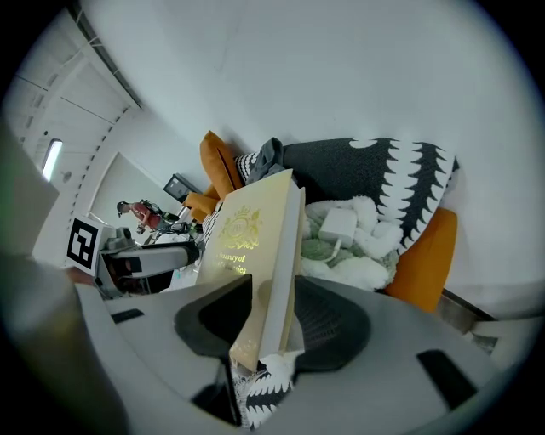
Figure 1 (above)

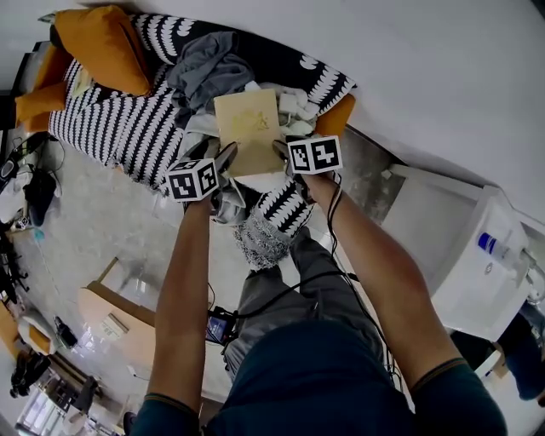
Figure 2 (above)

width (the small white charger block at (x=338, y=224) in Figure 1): 4.6cm
